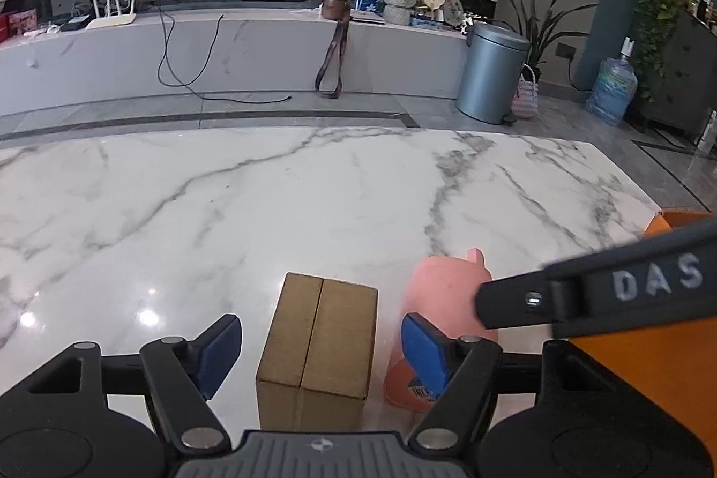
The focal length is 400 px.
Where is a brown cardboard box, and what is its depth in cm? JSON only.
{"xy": [318, 353], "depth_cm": 15.3}
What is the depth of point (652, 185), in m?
1.446
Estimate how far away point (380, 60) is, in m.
1.574
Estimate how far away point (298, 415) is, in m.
0.155
